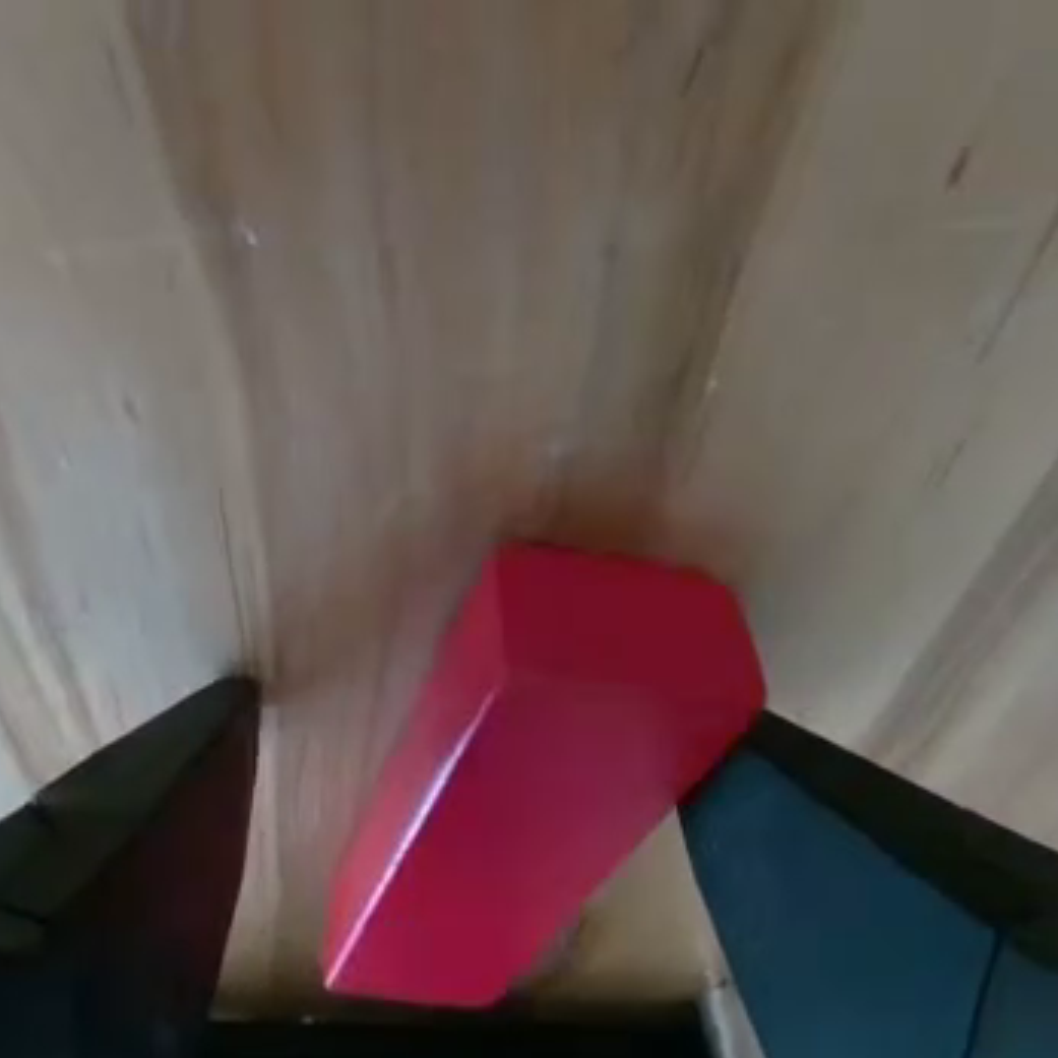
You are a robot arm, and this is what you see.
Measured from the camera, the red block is 0.086 m away.
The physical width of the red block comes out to 0.027 m.
